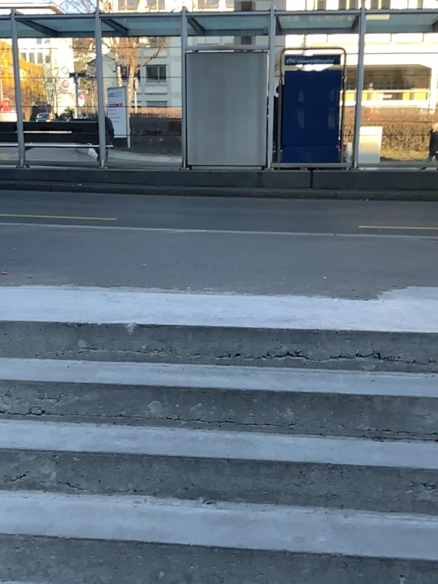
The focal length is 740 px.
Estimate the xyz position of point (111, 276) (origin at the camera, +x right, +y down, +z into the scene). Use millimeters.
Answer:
(-549, -76, 3801)

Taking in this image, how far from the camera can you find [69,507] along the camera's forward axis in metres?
2.41

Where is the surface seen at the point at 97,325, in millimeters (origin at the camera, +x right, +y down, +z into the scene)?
(-508, 142, 3100)

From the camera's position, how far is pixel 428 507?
7.90 feet

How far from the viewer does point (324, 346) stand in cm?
297

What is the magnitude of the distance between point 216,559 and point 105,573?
1.17ft

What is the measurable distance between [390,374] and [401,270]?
57.7 inches

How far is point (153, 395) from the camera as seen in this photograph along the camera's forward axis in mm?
2837

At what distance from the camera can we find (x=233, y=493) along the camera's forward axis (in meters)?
2.49

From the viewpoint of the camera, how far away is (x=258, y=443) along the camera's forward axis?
255cm

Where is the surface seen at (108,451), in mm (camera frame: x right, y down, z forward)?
(-395, 568, 2607)

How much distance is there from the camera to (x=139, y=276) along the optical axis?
381 cm

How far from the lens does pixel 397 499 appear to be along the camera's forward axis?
2.43m

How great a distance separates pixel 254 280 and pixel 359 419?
48.6 inches

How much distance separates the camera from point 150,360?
9.74ft
